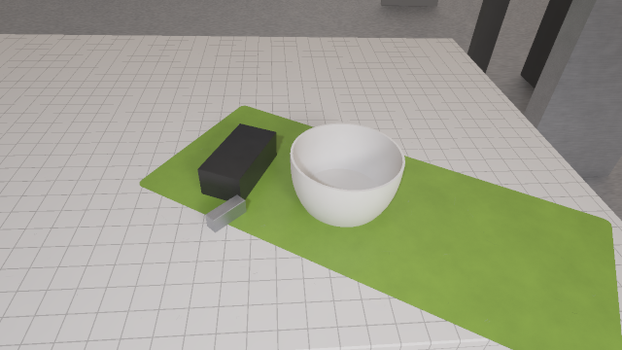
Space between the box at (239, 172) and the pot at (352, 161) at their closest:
5.3 cm
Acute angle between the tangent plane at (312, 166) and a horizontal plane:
69 deg
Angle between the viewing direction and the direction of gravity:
51 deg
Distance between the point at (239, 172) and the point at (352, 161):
18.1 cm
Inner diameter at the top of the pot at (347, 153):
14.8 cm
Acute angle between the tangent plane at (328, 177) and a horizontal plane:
0 deg
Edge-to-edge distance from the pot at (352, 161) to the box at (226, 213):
6.9 cm
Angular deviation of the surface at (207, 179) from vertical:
0 deg
